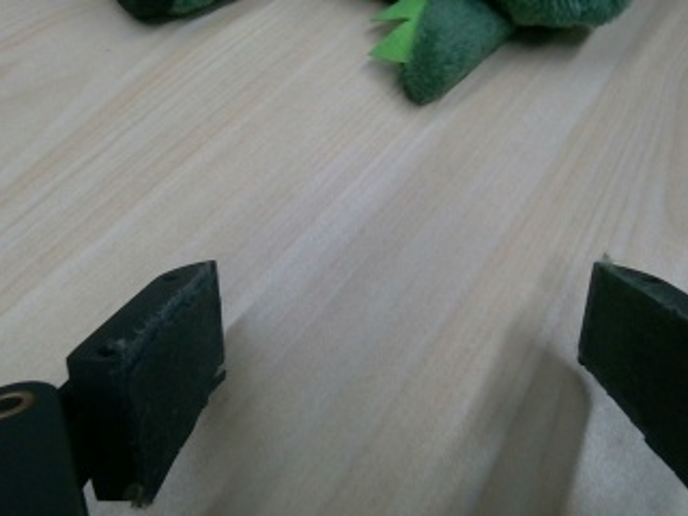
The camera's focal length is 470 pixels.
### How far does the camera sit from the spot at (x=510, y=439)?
Roughly 9.6 cm

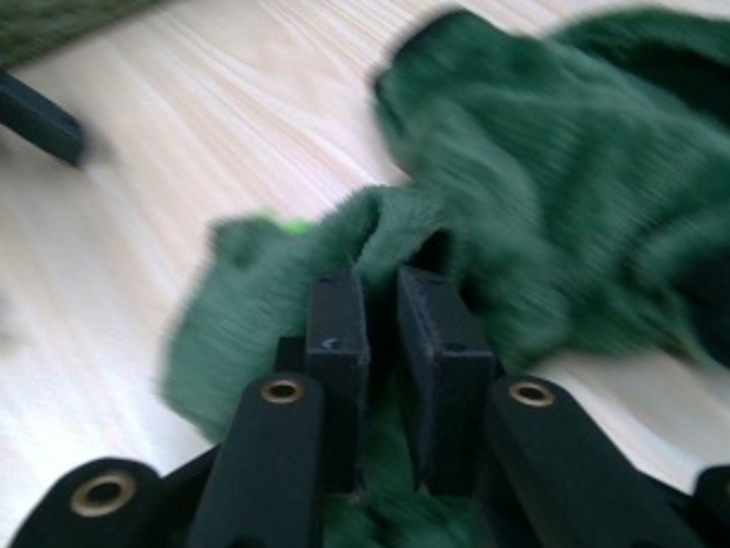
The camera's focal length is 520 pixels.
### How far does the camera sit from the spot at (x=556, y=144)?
Roughly 16.0 cm

